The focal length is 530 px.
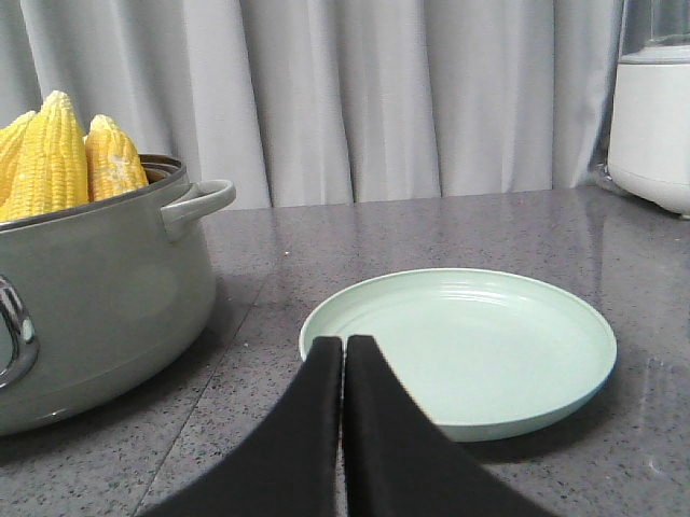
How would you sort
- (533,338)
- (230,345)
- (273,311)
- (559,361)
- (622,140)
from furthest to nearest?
(622,140) > (273,311) > (230,345) > (533,338) > (559,361)

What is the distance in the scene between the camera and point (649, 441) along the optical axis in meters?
0.281

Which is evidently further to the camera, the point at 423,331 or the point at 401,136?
the point at 401,136

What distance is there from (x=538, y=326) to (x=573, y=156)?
1.478 feet

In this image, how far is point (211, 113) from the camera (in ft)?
2.496

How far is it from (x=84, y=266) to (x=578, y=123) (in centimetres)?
65.8

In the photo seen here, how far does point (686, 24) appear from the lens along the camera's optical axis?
626 millimetres

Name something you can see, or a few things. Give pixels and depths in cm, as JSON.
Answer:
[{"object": "green plate", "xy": [465, 345], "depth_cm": 37.2}, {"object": "corn", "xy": [64, 156], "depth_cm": 38.6}, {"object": "white appliance", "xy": [652, 108], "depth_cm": 57.9}]

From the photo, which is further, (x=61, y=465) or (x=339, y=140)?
(x=339, y=140)

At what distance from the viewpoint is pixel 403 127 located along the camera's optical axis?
75.1 centimetres

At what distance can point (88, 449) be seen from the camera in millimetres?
314

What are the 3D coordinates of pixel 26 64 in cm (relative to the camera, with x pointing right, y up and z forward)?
(-46.3, 26.1, 78.2)

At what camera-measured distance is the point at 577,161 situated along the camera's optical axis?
29.43 inches

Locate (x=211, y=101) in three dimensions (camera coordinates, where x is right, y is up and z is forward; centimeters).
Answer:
(-18.7, 19.9, 75.4)

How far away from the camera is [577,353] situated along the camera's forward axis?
13.18 inches

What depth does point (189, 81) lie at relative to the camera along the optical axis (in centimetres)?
75.9

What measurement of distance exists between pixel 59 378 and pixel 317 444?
0.922 feet

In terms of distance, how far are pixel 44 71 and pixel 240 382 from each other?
0.626 metres
